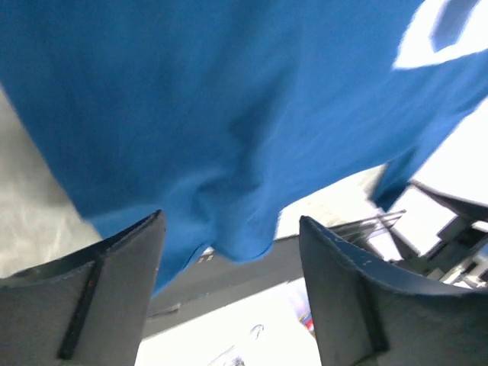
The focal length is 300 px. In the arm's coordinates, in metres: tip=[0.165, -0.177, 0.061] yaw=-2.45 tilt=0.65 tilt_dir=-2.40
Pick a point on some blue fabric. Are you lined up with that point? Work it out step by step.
Blue fabric: pixel (209, 112)
Spot straight below the gripper: (185, 167)
Gap right in the image ~ 0.020 m
Gap up in the image ~ 0.029 m
Image right, in the arm's axes = (cos(yaw), sin(yaw)) = (cos(-2.45), sin(-2.45)) = (-0.770, -0.638)
Image up, in the arm's axes = (-sin(yaw), cos(yaw)) = (0.638, -0.770)
Move = gap right * image right + gap up * image up = 0.020 * (-0.770, -0.638) + 0.029 * (0.638, -0.770) = (0.003, -0.035) m
Goal = tip + move = (0.165, -0.177) + (0.003, -0.035) = (0.168, -0.212) m
Distance to move = sqrt(0.003**2 + (-0.035)**2) = 0.035 m
Lined up (within 0.02 m)? 0.035 >= 0.02, so no
